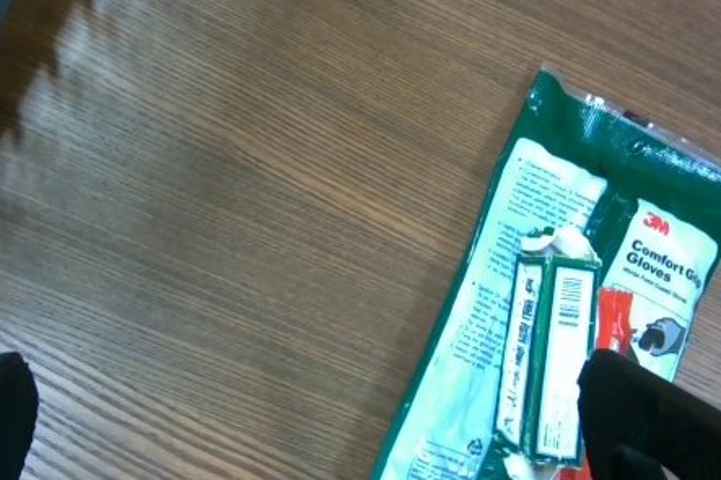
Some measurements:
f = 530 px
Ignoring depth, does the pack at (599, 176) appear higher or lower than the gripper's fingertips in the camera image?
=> higher
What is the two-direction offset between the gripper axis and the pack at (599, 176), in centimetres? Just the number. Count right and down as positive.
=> (15.1, 4.0)
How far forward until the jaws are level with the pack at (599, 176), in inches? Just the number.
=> 7.1
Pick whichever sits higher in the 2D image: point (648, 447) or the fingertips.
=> the fingertips
